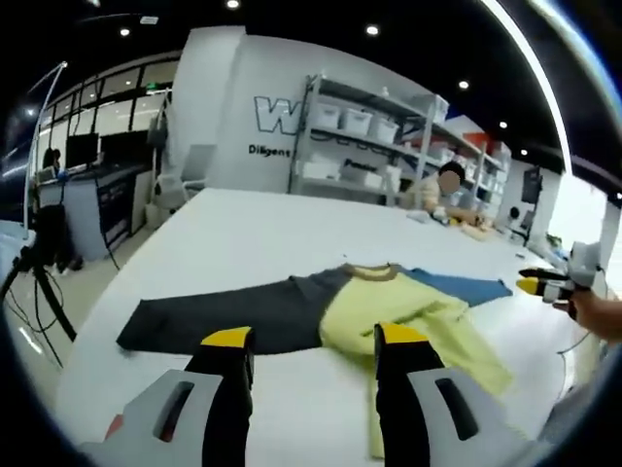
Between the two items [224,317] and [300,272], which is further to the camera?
[300,272]

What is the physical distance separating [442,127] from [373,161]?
1.165m

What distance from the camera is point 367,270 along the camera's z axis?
0.427 metres

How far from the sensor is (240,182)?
2414mm

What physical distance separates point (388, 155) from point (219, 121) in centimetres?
234.8

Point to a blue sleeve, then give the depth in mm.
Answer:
(462, 286), 421 mm

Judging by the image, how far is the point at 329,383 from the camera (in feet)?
0.611

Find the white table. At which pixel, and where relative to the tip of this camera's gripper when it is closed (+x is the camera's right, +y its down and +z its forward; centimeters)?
(243, 243), offset (-16.2, -2.5, 33.0)

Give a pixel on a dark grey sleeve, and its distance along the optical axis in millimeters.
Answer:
(224, 316), 247 millimeters

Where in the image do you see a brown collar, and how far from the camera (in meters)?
(369, 271), 0.422 meters

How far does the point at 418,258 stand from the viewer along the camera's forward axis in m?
0.552

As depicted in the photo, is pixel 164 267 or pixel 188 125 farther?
pixel 188 125

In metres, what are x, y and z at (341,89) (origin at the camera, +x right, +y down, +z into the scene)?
(0.297, -1.608, 1.921)

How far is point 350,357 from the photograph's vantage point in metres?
0.225

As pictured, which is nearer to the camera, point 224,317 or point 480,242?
point 224,317

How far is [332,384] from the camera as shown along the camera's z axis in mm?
185

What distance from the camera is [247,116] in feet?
6.959

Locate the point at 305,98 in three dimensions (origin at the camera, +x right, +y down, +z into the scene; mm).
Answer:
(-120, -1656, 2175)

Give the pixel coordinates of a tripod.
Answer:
(58, 313)

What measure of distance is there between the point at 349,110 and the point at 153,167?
2190 millimetres

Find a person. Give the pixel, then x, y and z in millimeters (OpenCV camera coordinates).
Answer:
[442, 190], at (997, -332, 1374)

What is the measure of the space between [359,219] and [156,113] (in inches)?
96.77

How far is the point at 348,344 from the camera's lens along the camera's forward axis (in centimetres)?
22.4
